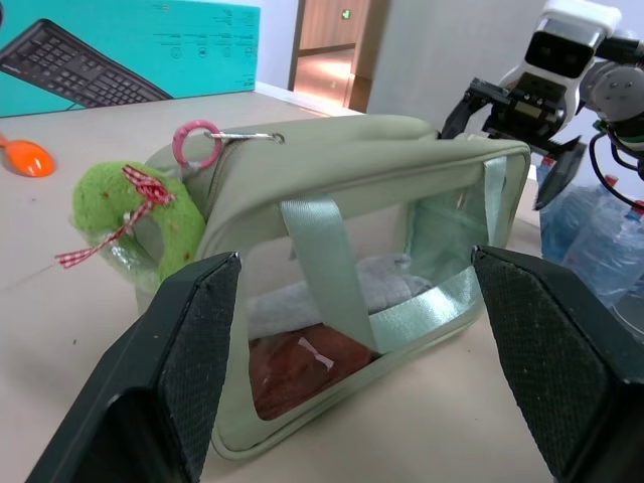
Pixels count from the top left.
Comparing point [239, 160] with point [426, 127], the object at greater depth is point [426, 127].
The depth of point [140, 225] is 17.0 centimetres.
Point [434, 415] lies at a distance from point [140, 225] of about 21.2 centimetres.
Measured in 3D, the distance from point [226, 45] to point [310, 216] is 73.7 centimetres.
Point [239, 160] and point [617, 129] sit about 38.9 centimetres from each other.
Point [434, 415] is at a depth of 25.8 centimetres.
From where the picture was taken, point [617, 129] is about 38.2 centimetres away.
